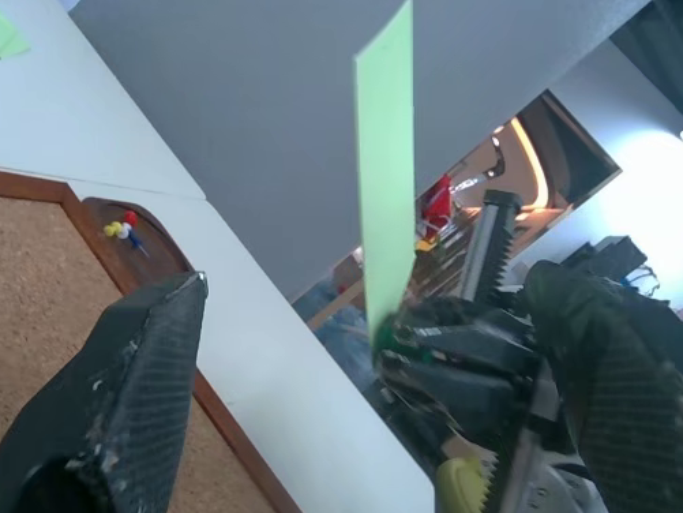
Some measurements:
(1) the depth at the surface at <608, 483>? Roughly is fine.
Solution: 8 cm
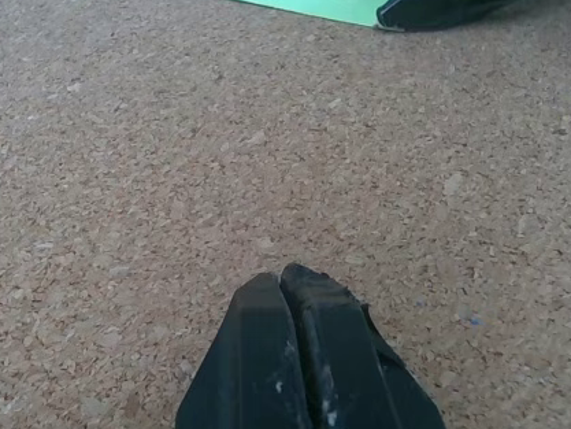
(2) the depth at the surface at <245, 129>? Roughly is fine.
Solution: 14 cm
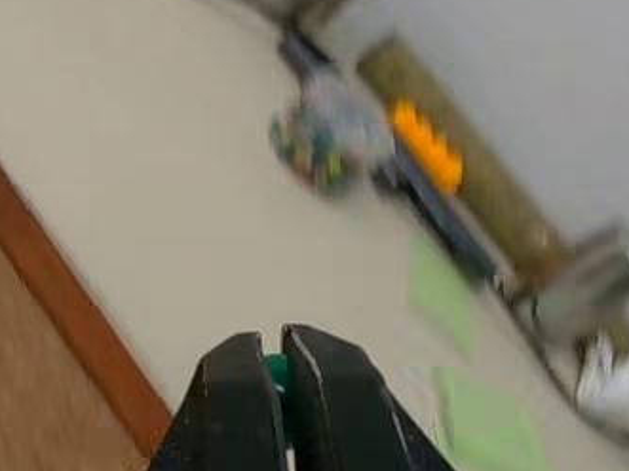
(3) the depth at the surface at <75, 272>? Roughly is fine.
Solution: 24 cm
